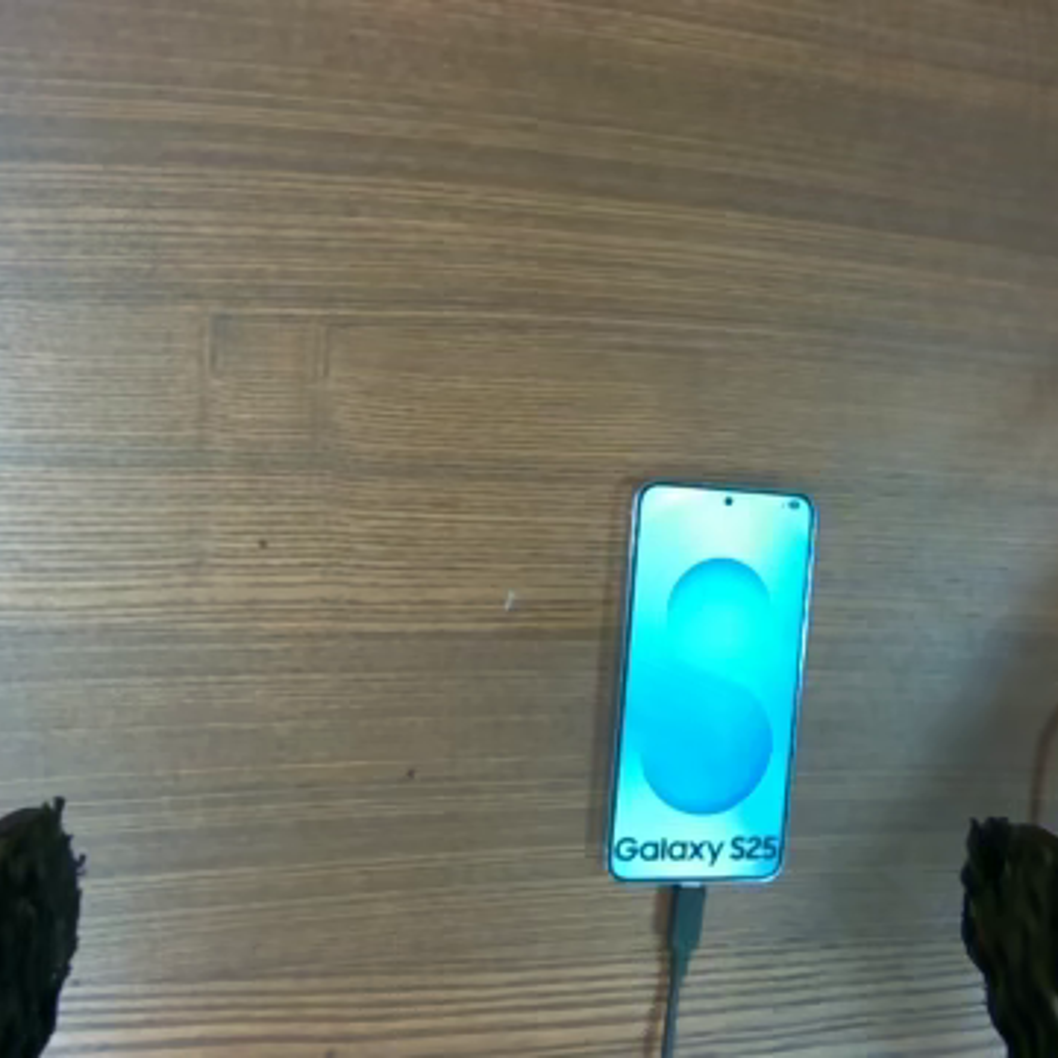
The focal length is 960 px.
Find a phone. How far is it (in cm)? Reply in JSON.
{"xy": [718, 539], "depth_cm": 34.6}
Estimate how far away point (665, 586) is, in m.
0.343
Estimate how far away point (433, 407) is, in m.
0.328
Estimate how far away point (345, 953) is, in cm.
33.0
